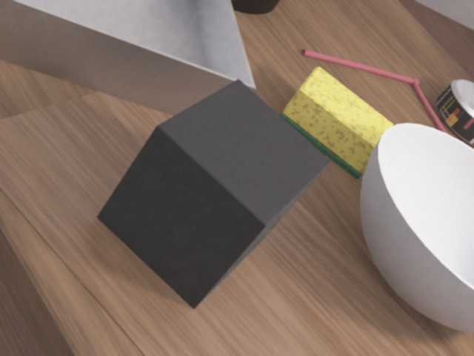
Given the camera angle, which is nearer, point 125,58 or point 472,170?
point 125,58

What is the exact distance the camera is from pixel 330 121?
675 millimetres

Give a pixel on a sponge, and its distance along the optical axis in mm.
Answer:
(335, 122), 674 mm

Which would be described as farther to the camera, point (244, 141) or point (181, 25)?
point (181, 25)

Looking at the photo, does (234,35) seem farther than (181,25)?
No

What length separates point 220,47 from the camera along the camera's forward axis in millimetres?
669

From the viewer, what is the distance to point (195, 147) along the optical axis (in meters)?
0.446

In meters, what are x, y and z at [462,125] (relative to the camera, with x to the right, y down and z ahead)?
(0.247, -0.057, 0.862)

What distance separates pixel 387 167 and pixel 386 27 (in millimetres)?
384

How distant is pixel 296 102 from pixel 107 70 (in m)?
0.184

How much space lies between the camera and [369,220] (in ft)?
1.882

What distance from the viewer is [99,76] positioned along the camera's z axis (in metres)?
0.569

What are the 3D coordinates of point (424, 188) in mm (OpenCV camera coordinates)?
(163, 9, 683)

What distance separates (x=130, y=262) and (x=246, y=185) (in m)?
0.091

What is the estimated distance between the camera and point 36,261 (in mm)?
443

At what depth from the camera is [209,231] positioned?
1.486 ft

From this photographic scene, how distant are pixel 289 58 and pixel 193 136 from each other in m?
0.354

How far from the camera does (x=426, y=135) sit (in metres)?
0.660
